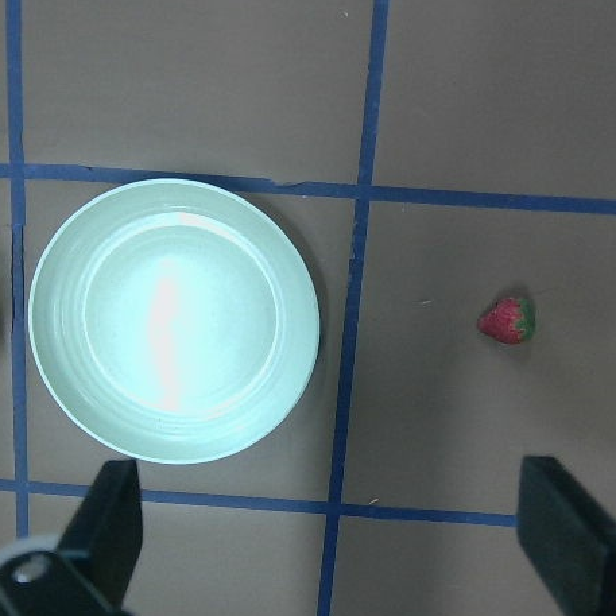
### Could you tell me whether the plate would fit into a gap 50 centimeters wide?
yep

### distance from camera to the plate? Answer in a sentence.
The camera is 44.6 centimeters from the plate.

